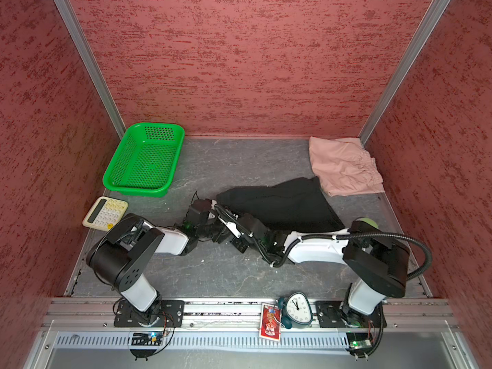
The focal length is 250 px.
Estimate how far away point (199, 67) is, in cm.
97.2
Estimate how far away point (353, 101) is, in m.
1.11
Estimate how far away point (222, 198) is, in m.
0.93
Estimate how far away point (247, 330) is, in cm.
73.5
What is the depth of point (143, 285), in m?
0.58
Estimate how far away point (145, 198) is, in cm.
102.7
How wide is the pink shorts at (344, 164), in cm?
27.1
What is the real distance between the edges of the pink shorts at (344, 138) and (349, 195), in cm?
29.5
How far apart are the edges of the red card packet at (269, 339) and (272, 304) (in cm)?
8.6
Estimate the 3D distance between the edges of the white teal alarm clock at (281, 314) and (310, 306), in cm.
9.2
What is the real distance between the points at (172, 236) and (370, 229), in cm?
45.8
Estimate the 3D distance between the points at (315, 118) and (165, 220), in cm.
80.7
